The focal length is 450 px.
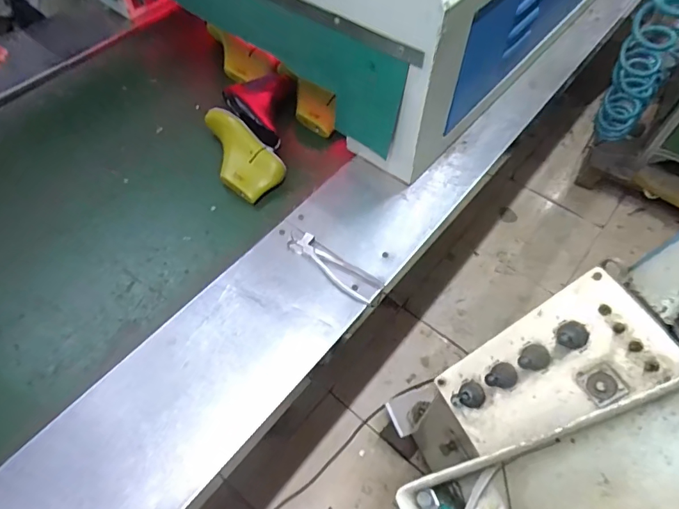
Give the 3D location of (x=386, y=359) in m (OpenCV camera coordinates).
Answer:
(0.155, 0.348, 1.520)

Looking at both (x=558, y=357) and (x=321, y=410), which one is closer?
(x=558, y=357)

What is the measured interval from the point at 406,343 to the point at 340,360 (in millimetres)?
240

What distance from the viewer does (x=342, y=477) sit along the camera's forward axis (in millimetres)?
1339

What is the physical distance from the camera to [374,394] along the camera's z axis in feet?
4.76

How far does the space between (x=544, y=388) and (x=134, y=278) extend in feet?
2.40

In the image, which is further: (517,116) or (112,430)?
(517,116)

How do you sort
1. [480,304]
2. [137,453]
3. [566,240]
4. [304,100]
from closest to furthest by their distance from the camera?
[137,453] < [304,100] < [480,304] < [566,240]

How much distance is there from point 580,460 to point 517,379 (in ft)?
0.51

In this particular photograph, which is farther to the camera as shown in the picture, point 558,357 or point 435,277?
point 435,277

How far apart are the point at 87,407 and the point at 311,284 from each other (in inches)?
15.92

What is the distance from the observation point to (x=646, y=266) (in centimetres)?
89.5

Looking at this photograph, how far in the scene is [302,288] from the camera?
0.78 metres

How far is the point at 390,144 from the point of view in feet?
2.89

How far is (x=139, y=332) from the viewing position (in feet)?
2.47

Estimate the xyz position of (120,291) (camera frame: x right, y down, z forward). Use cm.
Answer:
(-40.4, 6.8, 81.2)

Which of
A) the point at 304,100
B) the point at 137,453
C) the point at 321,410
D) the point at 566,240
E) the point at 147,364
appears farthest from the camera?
the point at 566,240

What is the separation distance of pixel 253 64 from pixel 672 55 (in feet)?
5.37

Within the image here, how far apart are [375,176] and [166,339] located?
0.51 m

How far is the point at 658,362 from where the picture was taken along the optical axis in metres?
0.67

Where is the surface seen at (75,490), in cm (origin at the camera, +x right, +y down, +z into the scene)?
(-37.9, 33.8, 62.6)

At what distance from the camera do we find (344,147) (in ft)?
3.43

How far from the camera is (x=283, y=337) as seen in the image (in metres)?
0.73
